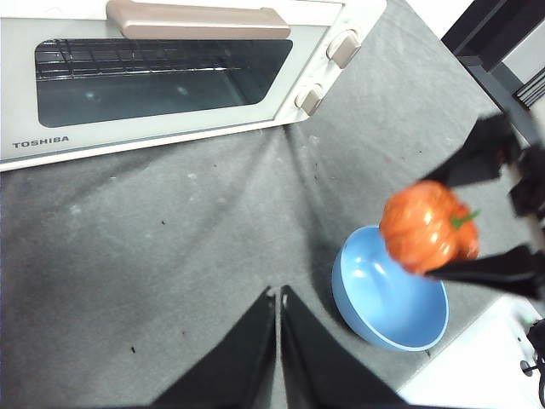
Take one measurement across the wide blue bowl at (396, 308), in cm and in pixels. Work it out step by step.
Actual size: about 13.0 cm
Edges: (338, 254), (437, 341)
Apparent size = sqrt((437 - 338)^2 + (341 - 254)^2) = 132 px
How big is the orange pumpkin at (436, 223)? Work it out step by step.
Actual size: about 7.1 cm
Edges: (384, 239), (470, 213)
Apparent size = sqrt((470 - 384)^2 + (239 - 213)^2) = 90 px
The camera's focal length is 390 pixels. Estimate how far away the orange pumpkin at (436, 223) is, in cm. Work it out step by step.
Depth = focal length * actual size / apparent size = 390 * 7.1 / 90 = 30.8 cm
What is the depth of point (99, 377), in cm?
30.0
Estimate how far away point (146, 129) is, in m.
0.390
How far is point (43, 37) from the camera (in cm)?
24.5
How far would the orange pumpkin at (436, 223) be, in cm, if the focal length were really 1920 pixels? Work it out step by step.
Depth = focal length * actual size / apparent size = 1920 * 7.1 / 90 = 151.5 cm
